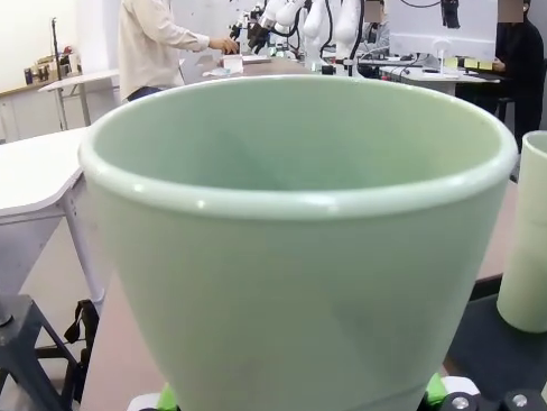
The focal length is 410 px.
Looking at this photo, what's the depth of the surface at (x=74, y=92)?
about 317.3cm
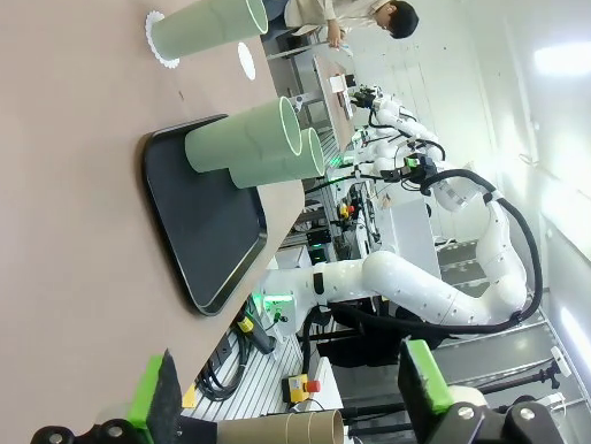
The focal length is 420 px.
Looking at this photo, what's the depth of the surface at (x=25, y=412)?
about 26.0cm
